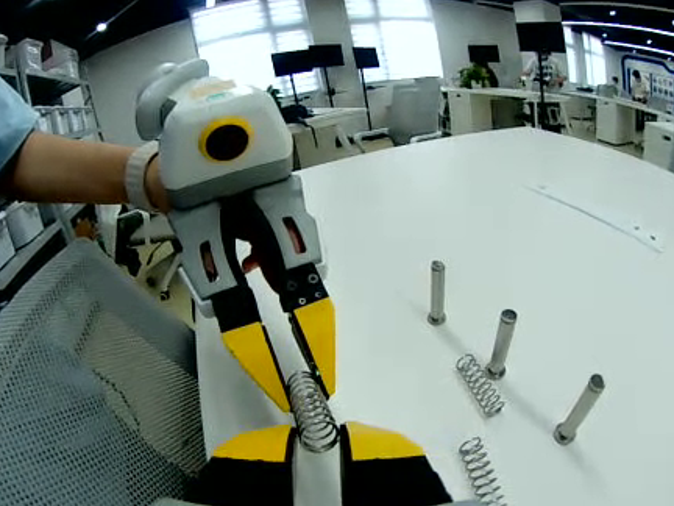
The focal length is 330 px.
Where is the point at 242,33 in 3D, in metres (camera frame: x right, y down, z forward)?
(-1.233, -3.018, 3.631)

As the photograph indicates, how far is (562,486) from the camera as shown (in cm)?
12.8

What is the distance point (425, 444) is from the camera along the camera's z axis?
0.602ft

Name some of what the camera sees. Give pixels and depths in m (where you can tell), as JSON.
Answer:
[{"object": "white mesh chair", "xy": [49, 414]}, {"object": "held spring", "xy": [311, 411], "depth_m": 0.123}]

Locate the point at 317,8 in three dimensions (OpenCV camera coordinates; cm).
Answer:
(-22.5, -350.9, 375.5)

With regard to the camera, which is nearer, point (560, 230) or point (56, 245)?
point (560, 230)

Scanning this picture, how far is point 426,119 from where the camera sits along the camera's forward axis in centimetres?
240.7

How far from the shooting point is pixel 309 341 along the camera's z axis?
15.6cm

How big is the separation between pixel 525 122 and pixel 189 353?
14.341 feet

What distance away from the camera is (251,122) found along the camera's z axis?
15.2 cm

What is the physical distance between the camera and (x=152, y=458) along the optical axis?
0.197m

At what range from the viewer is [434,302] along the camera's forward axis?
271mm

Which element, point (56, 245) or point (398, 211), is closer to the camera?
point (398, 211)

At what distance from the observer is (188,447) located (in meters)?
0.235

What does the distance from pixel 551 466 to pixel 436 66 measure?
5703 millimetres

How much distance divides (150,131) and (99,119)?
4797 millimetres

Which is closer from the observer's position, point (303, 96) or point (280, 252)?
point (280, 252)

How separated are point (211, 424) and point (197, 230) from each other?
15.3 cm
